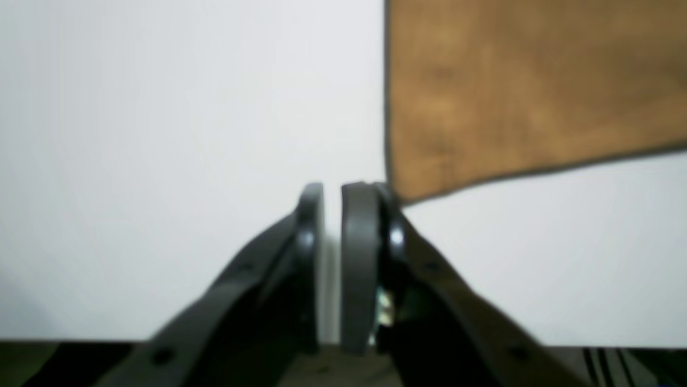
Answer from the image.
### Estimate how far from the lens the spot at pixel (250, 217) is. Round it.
0.16 m, roughly.

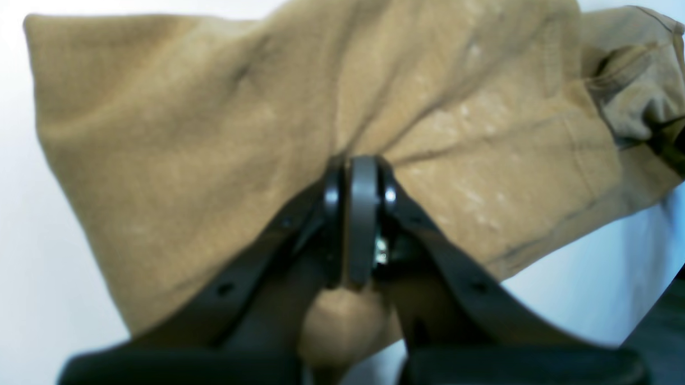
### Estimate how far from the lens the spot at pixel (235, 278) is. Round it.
0.07 m, roughly.

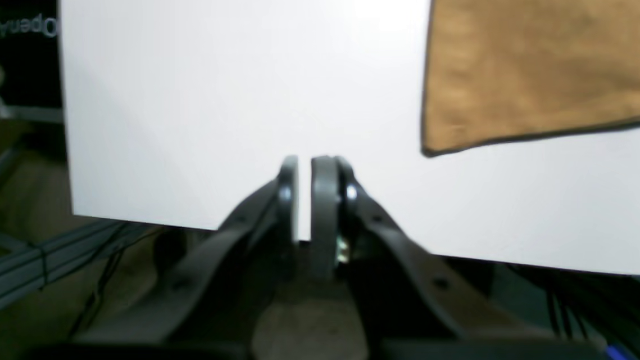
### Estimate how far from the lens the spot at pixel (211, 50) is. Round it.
0.19 m, roughly.

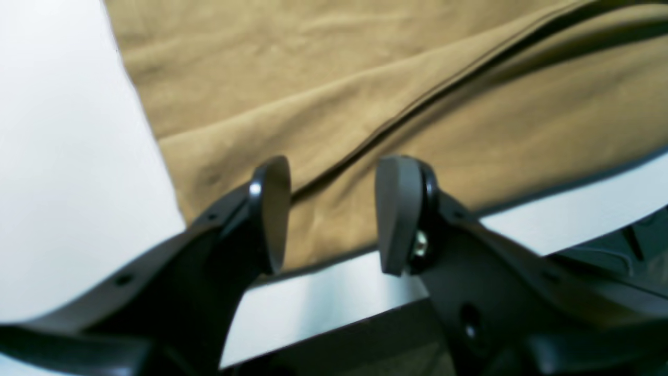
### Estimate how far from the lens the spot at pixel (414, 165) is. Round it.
0.09 m, roughly.

